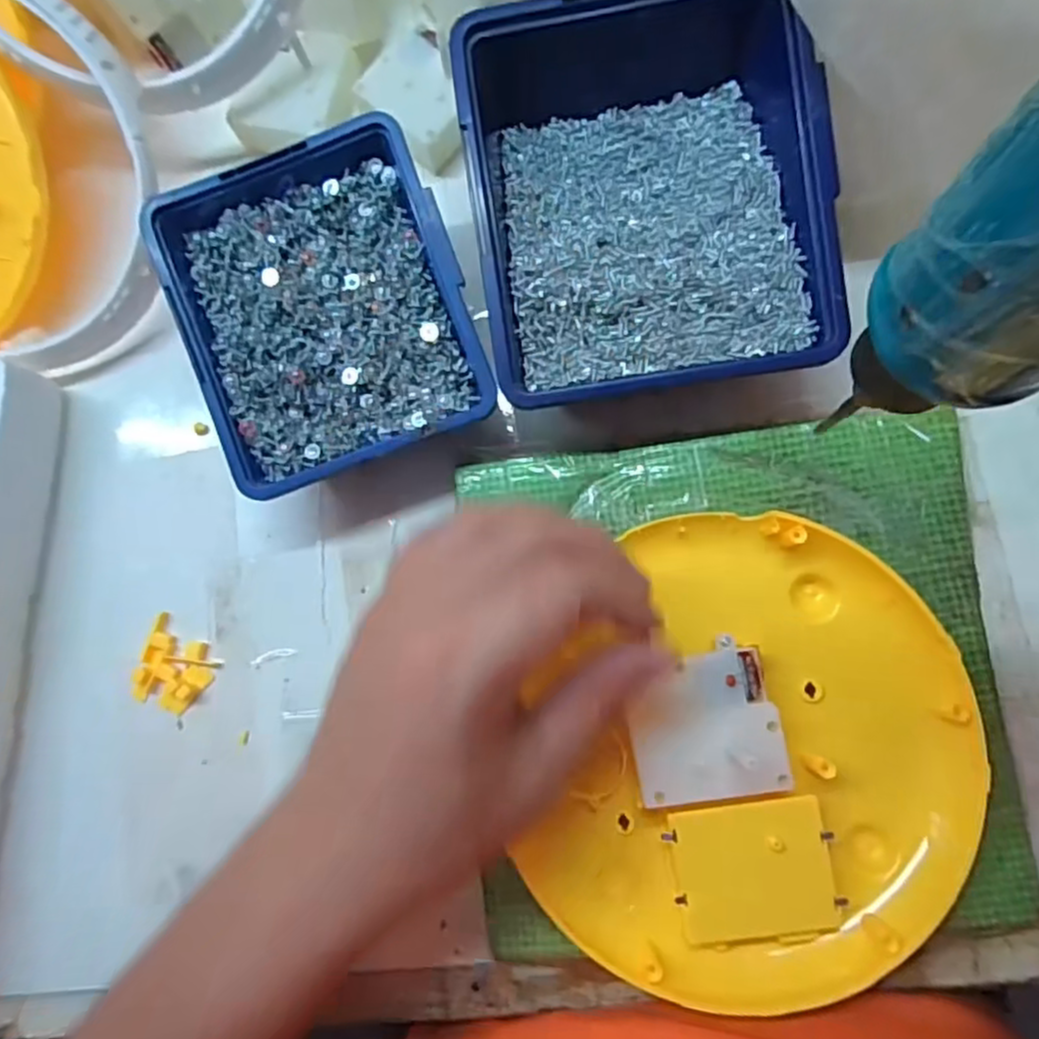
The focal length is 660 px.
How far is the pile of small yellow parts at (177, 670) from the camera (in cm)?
32.0
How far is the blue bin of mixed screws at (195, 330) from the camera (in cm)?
30.3
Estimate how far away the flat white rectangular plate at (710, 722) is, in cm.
26.3
